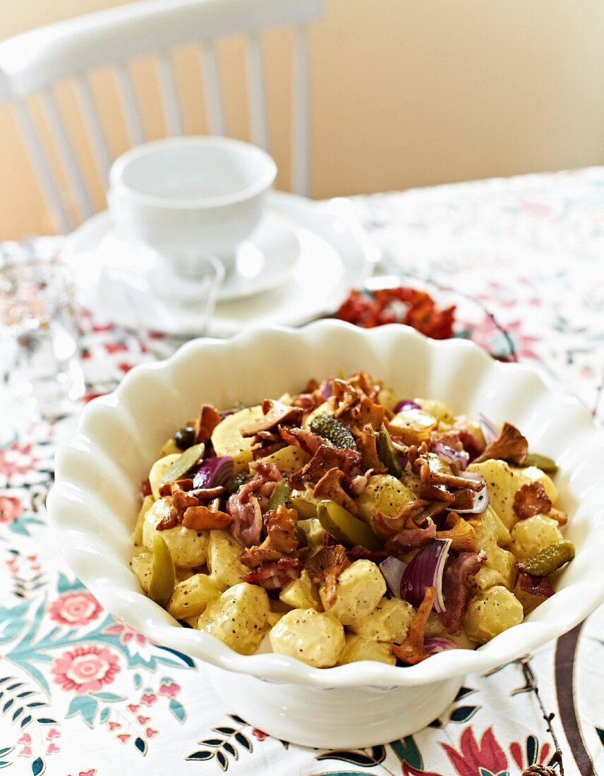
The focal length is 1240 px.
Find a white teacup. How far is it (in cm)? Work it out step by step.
Pixel: (190, 195)
Edge pixels: (107, 201), (270, 185)
Size in the image = sqrt((270 - 107)**2 + (201 - 185)**2) = 164 px
True size ~ 10.0 cm
Depth = focal length * true size / size in the image = 1240 * 10.0 / 164 = 75.6 cm
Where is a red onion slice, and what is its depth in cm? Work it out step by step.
Pixel: (426, 573)
Edge pixels: (413, 605), (439, 538)
Size in the image = sqrt((439 - 413)**2 + (605 - 538)**2) = 72 px
True size ~ 3.0 cm
Depth = focal length * true size / size in the image = 1240 * 3.0 / 72 = 51.7 cm
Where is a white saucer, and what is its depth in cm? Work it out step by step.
Pixel: (283, 303)
Edge pixels: (75, 280), (378, 257)
Size in the image = sqrt((378 - 75)**2 + (280 - 257)**2) = 304 px
True size ~ 18.7 cm
Depth = focal length * true size / size in the image = 1240 * 18.7 / 304 = 76.3 cm
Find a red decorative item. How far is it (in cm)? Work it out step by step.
Pixel: (397, 310)
Edge pixels: (343, 302), (454, 318)
Size in the image = sqrt((454 - 343)**2 + (318 - 302)**2) = 112 px
True size ~ 6.4 cm
Depth = focal length * true size / size in the image = 1240 * 6.4 / 112 = 70.9 cm
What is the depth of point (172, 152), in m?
0.78
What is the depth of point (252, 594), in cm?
51.4
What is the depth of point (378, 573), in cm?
51.0
